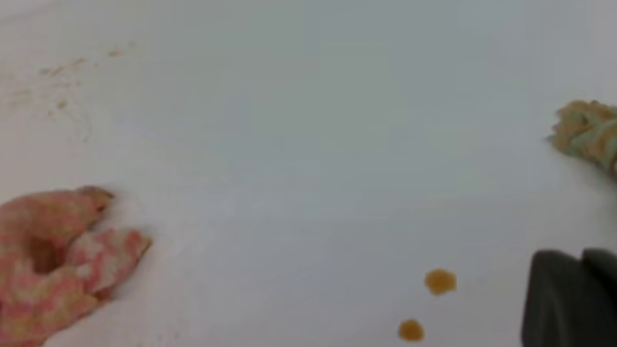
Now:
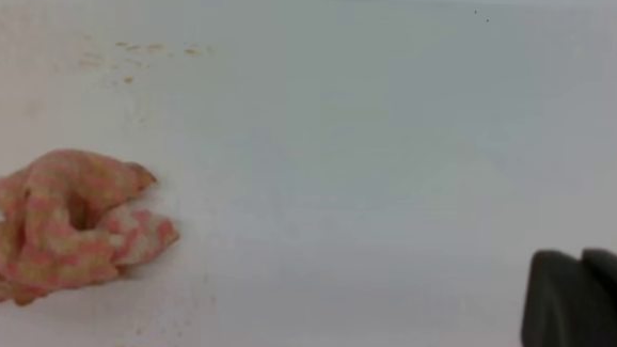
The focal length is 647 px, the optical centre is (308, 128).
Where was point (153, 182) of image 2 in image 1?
[110, 198]
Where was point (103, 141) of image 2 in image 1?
[53, 174]
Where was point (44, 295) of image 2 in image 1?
[41, 344]
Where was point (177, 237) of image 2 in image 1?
[149, 243]
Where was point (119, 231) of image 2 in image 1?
[85, 260]
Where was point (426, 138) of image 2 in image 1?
[364, 54]
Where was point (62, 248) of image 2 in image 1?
[34, 297]
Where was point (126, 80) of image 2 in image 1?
[60, 105]
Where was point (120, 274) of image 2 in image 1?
[101, 300]
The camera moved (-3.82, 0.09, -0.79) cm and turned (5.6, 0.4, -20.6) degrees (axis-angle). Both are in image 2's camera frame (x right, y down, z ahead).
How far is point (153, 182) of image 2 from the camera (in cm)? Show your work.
Same point in image 1: (110, 198)
Lens distortion: small
Corrected for the turn = (110, 198) rotated by (-5.6, -0.4, 20.6) degrees = (80, 185)
Shift in x = 80 - 153 = -73 px
Pixels from centre = 80 - 308 = -228 px
Depth = (focal length * move right - pixels from centre * move ahead) / shift = (647 * (-3.82) - (-228) * (-0.79)) / (-73) = (-2471.54 - 180.12) / (-73) = -2651.66 / (-73) = 36.3 cm
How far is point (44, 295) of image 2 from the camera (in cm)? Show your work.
Same point in image 1: (41, 344)
Lens distortion: small
Corrected for the turn = (41, 344) rotated by (-5.6, -0.4, 20.6) degrees = (-45, 302)
Shift in x = -45 - 44 = -89 px
Pixels from centre = -45 - 308 = -353 px
Depth = (focal length * move right - pixels from centre * move ahead) / shift = (647 * (-3.82) - (-353) * (-0.79)) / (-89) = (-2471.54 - 278.87) / (-89) = -2750.41 / (-89) = 30.9 cm
